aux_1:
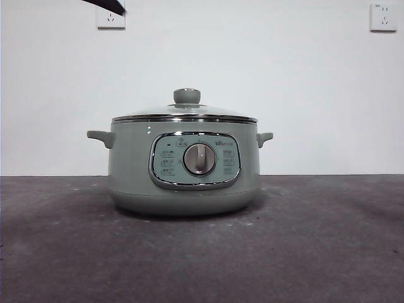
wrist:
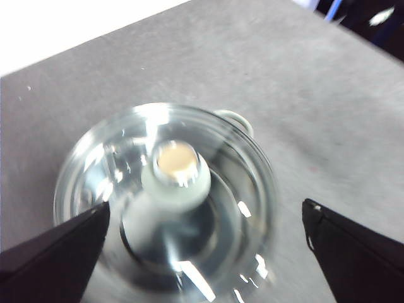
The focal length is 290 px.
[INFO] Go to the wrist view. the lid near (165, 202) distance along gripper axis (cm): 13
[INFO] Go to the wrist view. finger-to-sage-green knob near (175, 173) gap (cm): 14
